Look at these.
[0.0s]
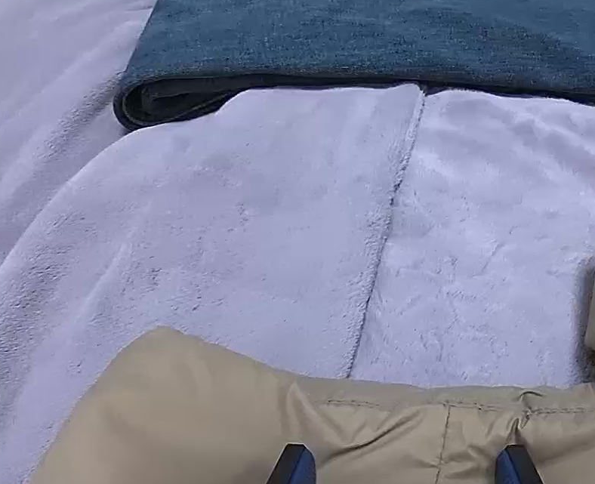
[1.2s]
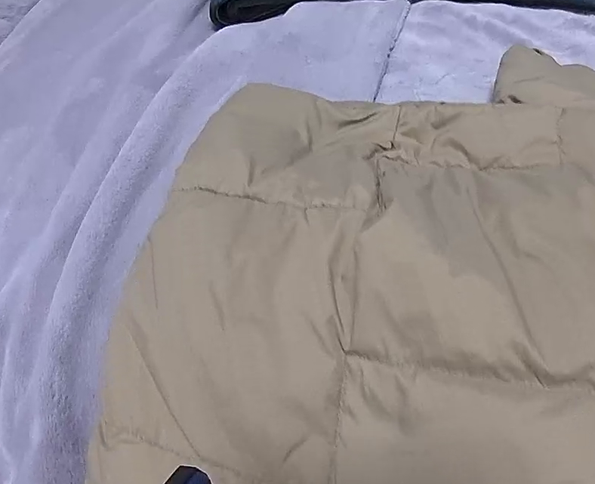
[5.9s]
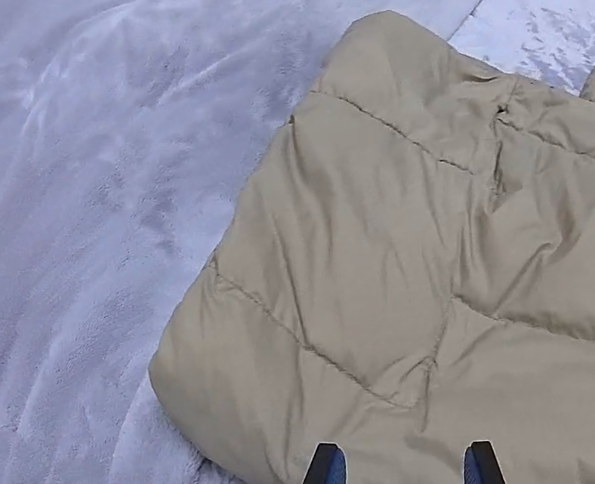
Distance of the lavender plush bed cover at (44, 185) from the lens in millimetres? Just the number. 271
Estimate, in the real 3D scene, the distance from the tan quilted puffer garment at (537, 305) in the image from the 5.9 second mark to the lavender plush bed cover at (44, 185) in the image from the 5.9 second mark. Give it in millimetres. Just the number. 293
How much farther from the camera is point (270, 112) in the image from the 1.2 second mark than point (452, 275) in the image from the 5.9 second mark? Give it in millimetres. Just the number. 69
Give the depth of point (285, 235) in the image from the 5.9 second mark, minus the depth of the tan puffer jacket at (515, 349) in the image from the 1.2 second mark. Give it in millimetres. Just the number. 39
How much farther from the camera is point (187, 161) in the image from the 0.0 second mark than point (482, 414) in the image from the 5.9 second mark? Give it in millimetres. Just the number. 44
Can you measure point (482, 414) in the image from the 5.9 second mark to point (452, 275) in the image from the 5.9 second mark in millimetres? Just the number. 64
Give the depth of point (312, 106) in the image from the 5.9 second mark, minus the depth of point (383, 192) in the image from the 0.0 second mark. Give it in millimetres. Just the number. 39
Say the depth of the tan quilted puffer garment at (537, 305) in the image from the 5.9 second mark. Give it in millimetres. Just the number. 190
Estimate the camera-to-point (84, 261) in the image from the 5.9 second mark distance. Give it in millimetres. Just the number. 249
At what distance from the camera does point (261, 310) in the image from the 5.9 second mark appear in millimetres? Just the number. 184
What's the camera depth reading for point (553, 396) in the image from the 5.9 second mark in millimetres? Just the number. 165
